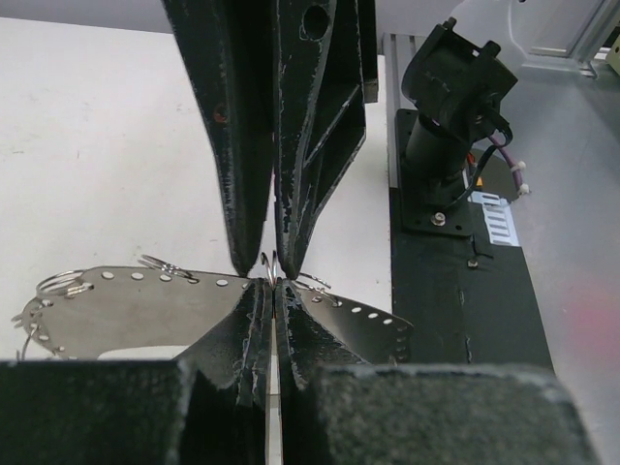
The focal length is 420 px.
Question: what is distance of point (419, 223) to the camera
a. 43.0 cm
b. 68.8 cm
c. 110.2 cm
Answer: a. 43.0 cm

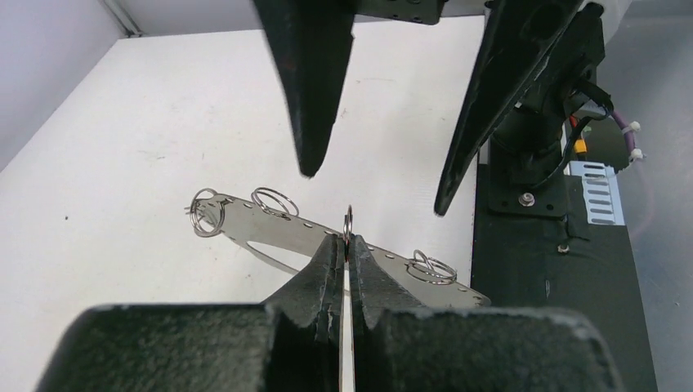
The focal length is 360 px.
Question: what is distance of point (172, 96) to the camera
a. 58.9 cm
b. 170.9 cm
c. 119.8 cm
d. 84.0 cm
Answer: a. 58.9 cm

